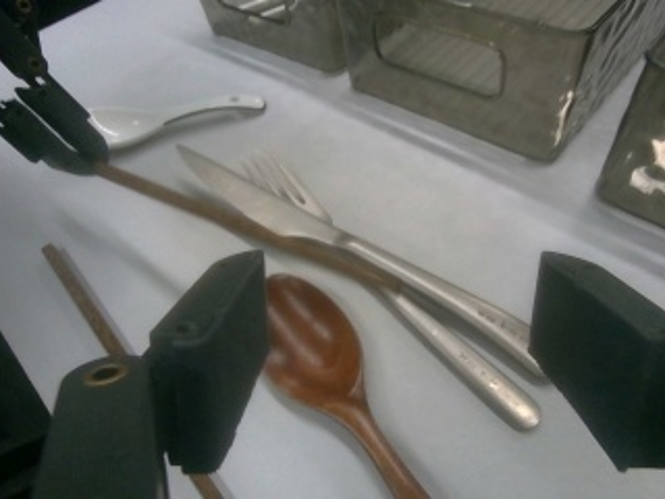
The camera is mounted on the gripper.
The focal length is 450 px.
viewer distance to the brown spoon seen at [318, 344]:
18.9 cm.
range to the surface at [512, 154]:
25.2 cm.
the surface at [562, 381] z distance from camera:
8.6 cm.
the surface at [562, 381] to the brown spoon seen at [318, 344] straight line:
11.5 cm.
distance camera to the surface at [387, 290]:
21.0 cm.
